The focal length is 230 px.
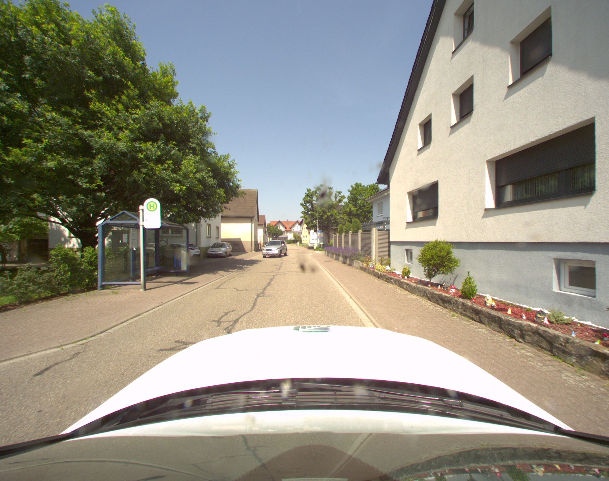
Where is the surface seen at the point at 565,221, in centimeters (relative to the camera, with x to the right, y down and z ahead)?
(454, -31, 402)

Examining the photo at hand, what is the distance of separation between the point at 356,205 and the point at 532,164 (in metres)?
34.5

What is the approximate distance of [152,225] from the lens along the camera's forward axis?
727cm

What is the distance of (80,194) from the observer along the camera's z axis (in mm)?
8638

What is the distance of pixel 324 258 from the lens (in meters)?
20.1

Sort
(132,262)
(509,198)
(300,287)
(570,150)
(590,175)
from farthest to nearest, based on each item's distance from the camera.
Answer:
1. (132,262)
2. (300,287)
3. (509,198)
4. (570,150)
5. (590,175)

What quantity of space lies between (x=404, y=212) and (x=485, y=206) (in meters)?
3.93

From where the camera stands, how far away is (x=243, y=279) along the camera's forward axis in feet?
31.6

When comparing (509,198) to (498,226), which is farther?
(509,198)

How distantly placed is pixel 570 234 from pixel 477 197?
7.24 feet

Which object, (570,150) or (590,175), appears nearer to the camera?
(590,175)

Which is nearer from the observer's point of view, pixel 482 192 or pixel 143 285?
pixel 482 192

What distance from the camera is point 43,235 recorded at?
22.8m

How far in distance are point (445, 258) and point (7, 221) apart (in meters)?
13.0

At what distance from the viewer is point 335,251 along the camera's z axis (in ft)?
57.1

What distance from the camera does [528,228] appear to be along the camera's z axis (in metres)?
4.66

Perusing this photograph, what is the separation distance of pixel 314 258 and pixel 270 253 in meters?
4.48

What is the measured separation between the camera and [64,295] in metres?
6.66

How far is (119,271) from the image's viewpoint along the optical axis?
29.3 feet

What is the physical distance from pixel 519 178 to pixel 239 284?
340 inches

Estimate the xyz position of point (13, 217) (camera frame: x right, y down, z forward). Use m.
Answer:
(-8.90, -0.64, 6.88)

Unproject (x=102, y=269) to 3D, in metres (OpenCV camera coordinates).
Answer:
(-6.64, 0.94, 7.32)

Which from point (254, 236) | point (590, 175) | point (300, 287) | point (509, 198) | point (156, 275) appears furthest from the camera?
point (254, 236)
